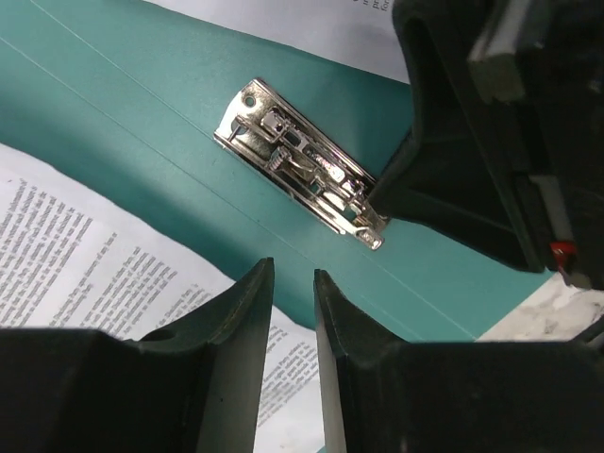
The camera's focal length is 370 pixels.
> Could you tell me how long the metal clip at x=262, y=129 is in the real world (mm)?
97
> Compute the depth of the sheet at x=346, y=32 in camera coordinates. (Unit: mm)
156
> Ignore everything else; how wide is the metal clip at x=262, y=129 (mm)?
32
